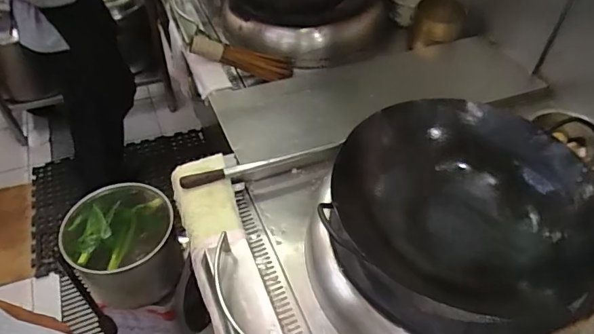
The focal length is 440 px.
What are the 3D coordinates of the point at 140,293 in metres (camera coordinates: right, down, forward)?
(-0.407, 0.328, 1.136)

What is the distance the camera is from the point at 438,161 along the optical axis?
82.4 cm

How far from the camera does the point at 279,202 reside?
0.96 metres

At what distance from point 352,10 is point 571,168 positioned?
754 millimetres

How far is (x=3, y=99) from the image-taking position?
1.81 metres

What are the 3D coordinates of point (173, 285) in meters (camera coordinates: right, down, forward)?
(-0.327, 0.315, 1.165)

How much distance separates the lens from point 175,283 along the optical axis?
1167 mm

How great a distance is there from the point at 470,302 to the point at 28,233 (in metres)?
1.65

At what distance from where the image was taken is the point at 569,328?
0.67 m

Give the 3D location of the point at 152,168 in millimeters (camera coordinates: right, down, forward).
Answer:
(-611, 4, 1850)

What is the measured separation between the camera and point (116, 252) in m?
1.06

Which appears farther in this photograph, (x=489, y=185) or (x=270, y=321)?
(x=489, y=185)

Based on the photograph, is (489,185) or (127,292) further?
(127,292)

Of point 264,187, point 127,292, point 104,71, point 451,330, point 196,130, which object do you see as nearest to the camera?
point 451,330

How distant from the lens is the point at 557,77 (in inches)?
48.38

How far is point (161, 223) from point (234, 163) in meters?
0.29

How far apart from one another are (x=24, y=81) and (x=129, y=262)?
1.08 m

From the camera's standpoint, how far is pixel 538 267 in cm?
70.4

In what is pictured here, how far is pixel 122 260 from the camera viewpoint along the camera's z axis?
3.404 feet

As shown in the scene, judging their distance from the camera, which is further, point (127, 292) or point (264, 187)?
point (127, 292)

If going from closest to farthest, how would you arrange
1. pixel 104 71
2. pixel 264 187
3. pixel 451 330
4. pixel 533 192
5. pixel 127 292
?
pixel 451 330 → pixel 533 192 → pixel 264 187 → pixel 127 292 → pixel 104 71

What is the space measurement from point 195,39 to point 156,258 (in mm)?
584

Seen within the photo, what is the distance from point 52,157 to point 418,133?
1.70m
